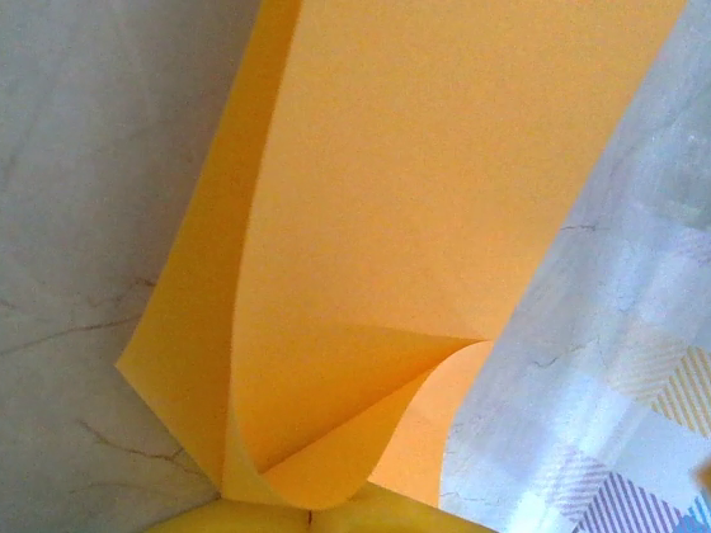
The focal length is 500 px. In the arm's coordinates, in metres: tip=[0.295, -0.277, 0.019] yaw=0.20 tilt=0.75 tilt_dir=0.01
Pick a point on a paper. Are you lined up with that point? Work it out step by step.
Paper: at (413, 230)
Going straight down, the gripper lands at: (299, 487)
Error right in the image ≈ 0.023 m
Error up in the image ≈ 0.046 m
Image right, in the arm's axes = (cos(yaw), sin(yaw)) = (cos(0.20), sin(0.20)) = (0.980, 0.199)
Image up, in the arm's axes = (-sin(yaw), cos(yaw)) = (-0.199, 0.980)
Move = error right × image right + error up × image up = 0.023 × (0.980, 0.199) + 0.046 × (-0.199, 0.980) = (0.013, 0.050) m
Goal = tip + move = (0.295, -0.277) + (0.013, 0.050) = (0.308, -0.227) m
Length of the move = √(0.013² + 0.050²) = 0.052 m
Lined up (within 0.02 m)? 0.052 ≥ 0.02, so no
